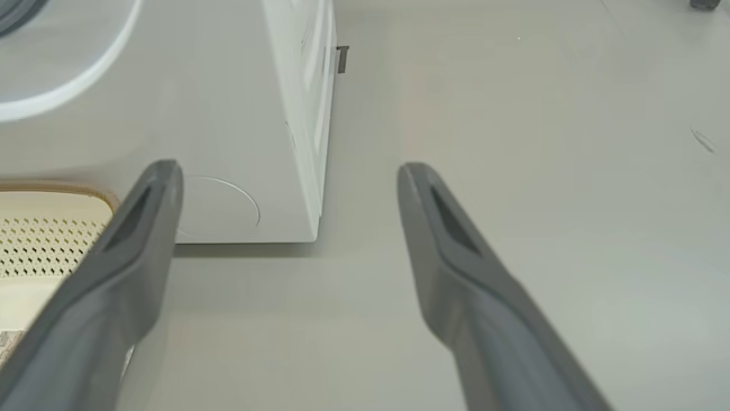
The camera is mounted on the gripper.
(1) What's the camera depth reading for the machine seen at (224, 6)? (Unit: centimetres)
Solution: 39.6 centimetres from the camera.
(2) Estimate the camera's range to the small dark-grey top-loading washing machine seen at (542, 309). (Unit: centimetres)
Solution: I can't find the small dark-grey top-loading washing machine in this picture.
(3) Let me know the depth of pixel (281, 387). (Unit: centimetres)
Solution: Maybe 51.9 centimetres.
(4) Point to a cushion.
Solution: I'd need a view that shows the cushion, and this one doesn't.
